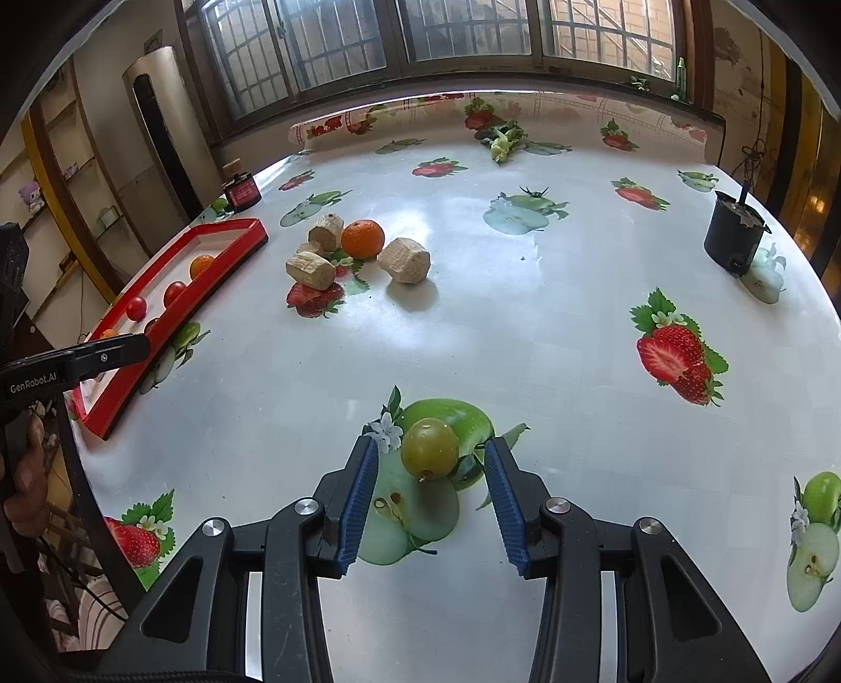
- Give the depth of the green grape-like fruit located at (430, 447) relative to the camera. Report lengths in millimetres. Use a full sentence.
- From the viewpoint of this photo, the green grape-like fruit located at (430, 447) is 133 mm away.
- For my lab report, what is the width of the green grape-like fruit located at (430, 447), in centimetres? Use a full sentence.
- Side to side, the width of the green grape-like fruit located at (430, 447) is about 2.5 cm.
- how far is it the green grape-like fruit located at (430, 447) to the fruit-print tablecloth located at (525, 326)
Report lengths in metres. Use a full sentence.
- The distance separating the green grape-like fruit located at (430, 447) and the fruit-print tablecloth located at (525, 326) is roughly 0.101 m.
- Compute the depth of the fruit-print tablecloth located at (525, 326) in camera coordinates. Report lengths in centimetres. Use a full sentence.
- From the lens, the fruit-print tablecloth located at (525, 326) is about 19.2 cm away.
